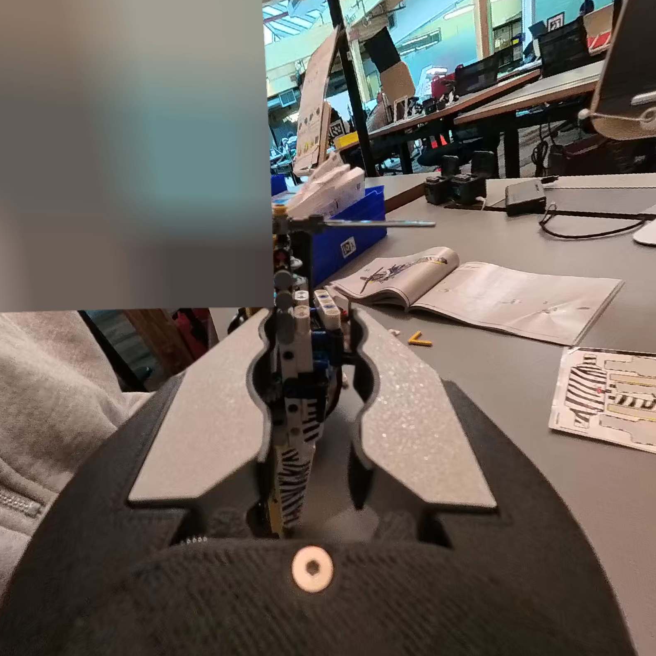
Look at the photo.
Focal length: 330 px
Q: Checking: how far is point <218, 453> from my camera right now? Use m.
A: 0.070 meters
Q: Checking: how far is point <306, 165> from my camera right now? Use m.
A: 1.346 meters
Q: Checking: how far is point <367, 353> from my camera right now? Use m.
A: 0.104 meters
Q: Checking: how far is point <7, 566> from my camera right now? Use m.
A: 0.162 meters
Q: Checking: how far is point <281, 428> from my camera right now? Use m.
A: 0.173 meters
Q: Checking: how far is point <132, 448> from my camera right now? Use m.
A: 0.070 meters
